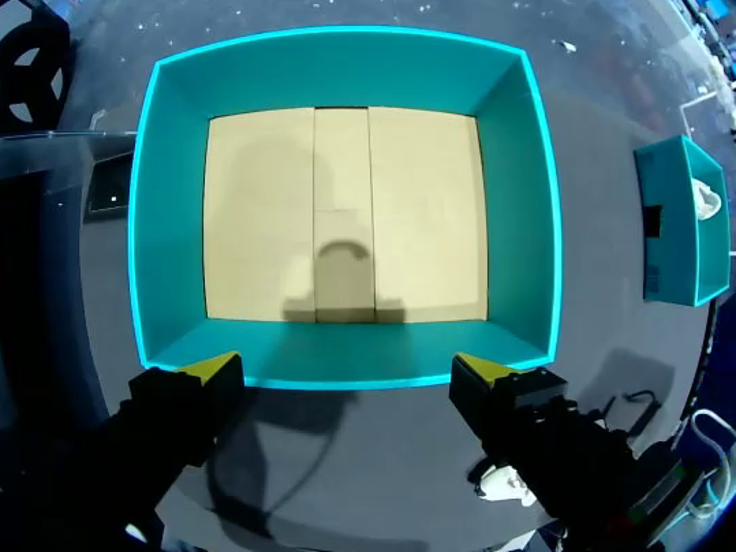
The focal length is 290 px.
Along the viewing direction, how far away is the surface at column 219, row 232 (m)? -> The depth of the surface at column 219, row 232 is 0.320m.
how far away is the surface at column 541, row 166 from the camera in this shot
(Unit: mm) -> The distance from the camera to the surface at column 541, row 166 is 212mm.
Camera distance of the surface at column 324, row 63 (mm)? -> The estimated depth of the surface at column 324, row 63 from the camera is 225mm.
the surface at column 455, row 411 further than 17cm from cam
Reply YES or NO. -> YES.
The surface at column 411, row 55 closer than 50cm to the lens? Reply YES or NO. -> YES.
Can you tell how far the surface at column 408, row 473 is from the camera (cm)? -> Relative to the camera, the surface at column 408, row 473 sits at a depth of 37.1cm.
